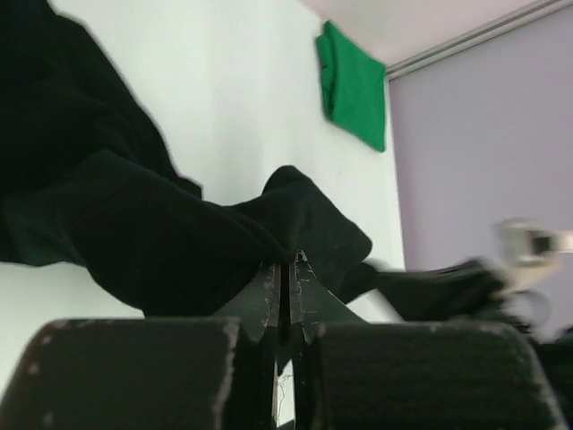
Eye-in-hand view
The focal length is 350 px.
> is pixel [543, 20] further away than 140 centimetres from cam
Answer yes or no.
no
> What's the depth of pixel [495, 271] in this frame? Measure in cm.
34.1 centimetres.
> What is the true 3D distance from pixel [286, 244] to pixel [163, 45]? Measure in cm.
I get 38.8 centimetres.
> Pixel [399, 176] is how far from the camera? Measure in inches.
It's 35.5 inches away.
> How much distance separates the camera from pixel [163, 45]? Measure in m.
0.419 metres or so.
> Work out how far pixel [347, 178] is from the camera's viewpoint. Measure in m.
Maybe 0.692 metres.
